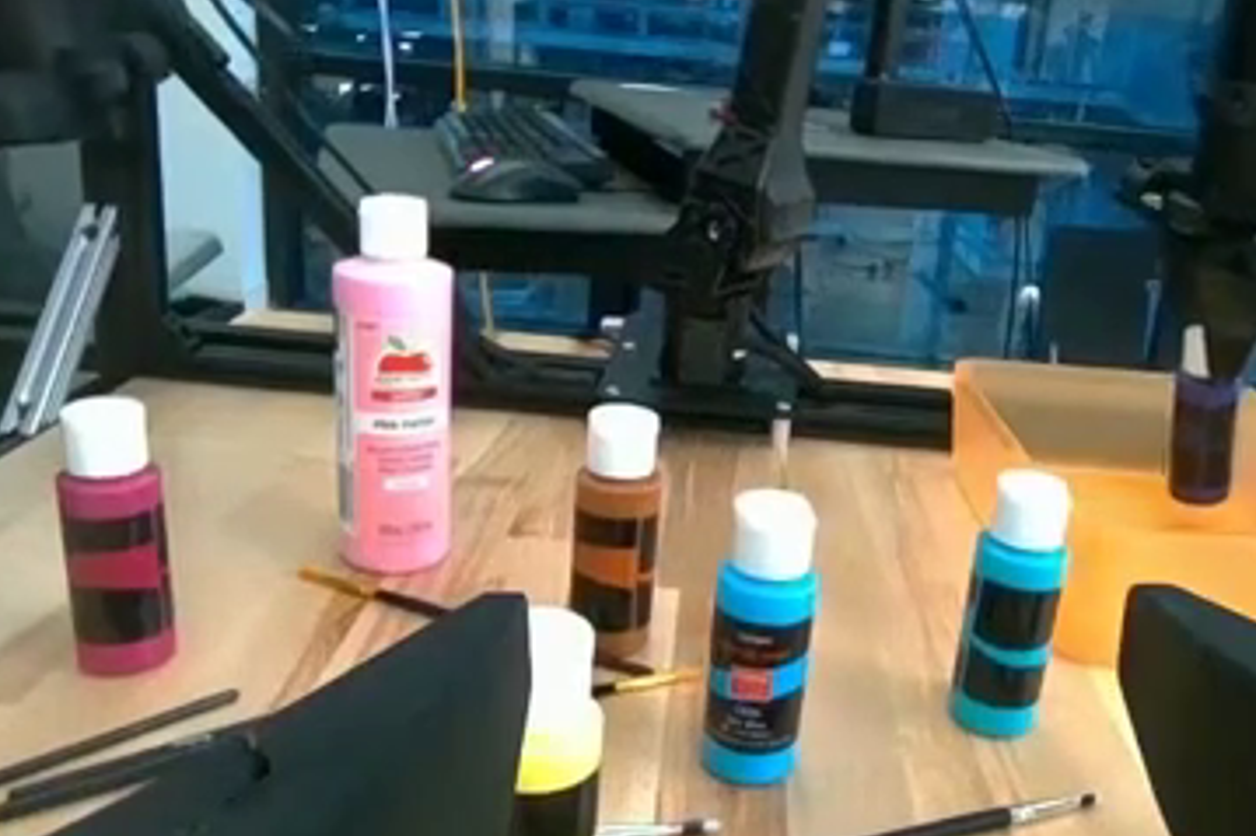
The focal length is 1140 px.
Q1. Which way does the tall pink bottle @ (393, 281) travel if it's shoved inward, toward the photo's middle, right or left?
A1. Right

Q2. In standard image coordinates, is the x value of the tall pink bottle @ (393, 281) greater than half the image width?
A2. No

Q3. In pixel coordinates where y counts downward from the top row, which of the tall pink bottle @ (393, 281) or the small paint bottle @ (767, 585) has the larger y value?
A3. The small paint bottle

